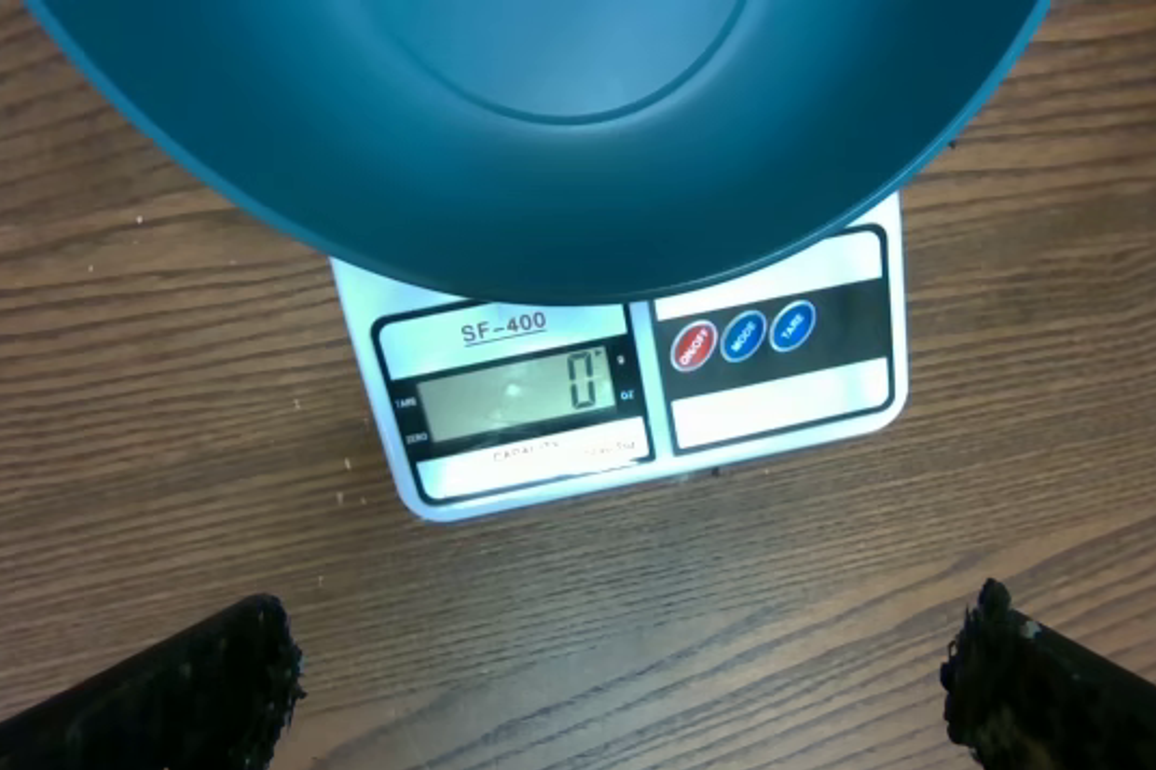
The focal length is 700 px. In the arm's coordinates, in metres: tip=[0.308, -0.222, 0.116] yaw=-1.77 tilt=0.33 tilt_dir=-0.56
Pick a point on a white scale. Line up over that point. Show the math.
White scale: at (637, 369)
Where the gripper would land: (591, 451)
Offset right in the image ≈ 0.013 m
Offset up in the image ≈ 0.024 m
Image right, in the arm's axes = (cos(yaw), sin(yaw)) = (cos(-1.77), sin(-1.77)) = (-0.198, -0.980)
Image up, in the arm's axes = (-sin(yaw), cos(yaw)) = (0.980, -0.198)
Move = offset right × image right + offset up × image up = 0.013 × (-0.198, -0.980) + 0.024 × (0.980, -0.198) = (0.021, -0.017) m
New position = tip + move = (0.308, -0.222) + (0.021, -0.017) = (0.329, -0.239) m
Distance to move = √(0.021² + (-0.017)²) = 0.027 m
Lined up already (within 0.02 m)? 0.027 ≥ 0.02, so no
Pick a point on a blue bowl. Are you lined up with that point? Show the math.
Blue bowl: at (529, 130)
Where the gripper would land: (591, 451)
Offset right in the image ≈ -0.016 m
Offset up in the image ≈ 0.085 m
Image right, in the arm's axes = (cos(yaw), sin(yaw)) = (cos(-1.77), sin(-1.77)) = (-0.198, -0.980)
Image up, in the arm's axes = (-sin(yaw), cos(yaw)) = (0.980, -0.198)
Move = offset right × image right + offset up × image up = -0.016 × (-0.198, -0.980) + 0.085 × (0.980, -0.198) = (0.086, -0.001) m
New position = tip + move = (0.308, -0.222) + (0.086, -0.001) = (0.394, -0.223) m
Distance to move = √(0.086² + (-0.001)²) = 0.086 m
Lined up (within 0.02 m)? 0.086 ≥ 0.02, so no
